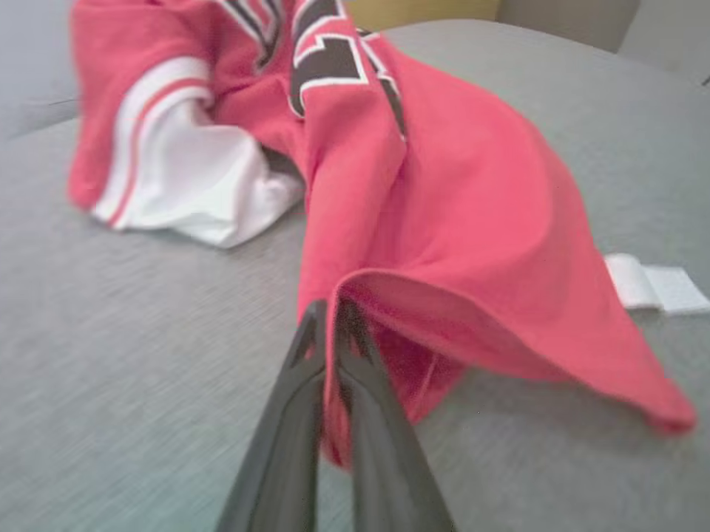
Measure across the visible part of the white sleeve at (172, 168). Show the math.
True size ≈ 8.3 cm
Edge pixels: (121, 106), (236, 245)
Apparent size = √((236 - 121)² + (245 - 106)²) = 180 px
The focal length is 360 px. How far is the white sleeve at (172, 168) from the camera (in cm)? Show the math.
Distance from the camera = focal length × true size / apparent size = 360 × 8.3 / 180 = 16.6 cm
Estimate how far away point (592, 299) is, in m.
0.156
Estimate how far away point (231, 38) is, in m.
0.181
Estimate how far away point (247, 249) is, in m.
0.173
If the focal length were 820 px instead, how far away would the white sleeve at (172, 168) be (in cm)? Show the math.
Distance from the camera = focal length × true size / apparent size = 820 × 8.3 / 180 = 37.8 cm
